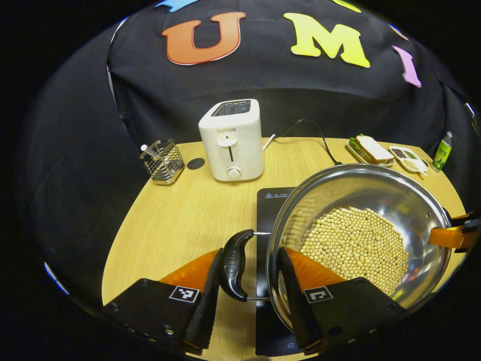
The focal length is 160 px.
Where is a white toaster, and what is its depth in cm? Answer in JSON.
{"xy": [230, 123], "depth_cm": 25.8}
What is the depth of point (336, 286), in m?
0.063
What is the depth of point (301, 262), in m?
0.104
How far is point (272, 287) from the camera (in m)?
0.097
